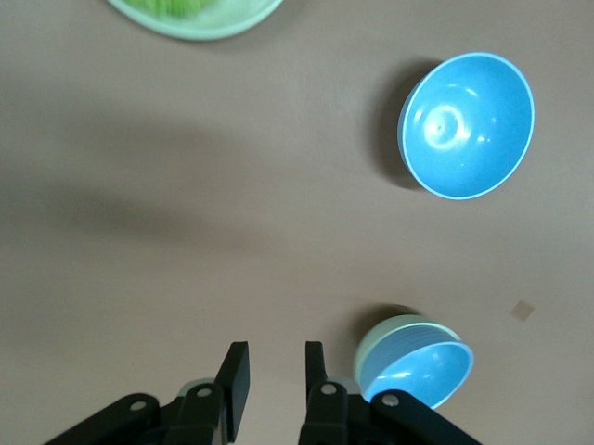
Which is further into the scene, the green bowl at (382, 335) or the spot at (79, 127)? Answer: The green bowl at (382, 335).
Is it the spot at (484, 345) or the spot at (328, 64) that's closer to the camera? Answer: The spot at (328, 64).
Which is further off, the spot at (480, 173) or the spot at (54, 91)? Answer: The spot at (480, 173).
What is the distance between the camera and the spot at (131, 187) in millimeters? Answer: Approx. 357 mm.
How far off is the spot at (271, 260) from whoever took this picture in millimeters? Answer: Approx. 403 mm.
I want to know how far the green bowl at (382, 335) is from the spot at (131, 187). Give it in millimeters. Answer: Approx. 311 mm.
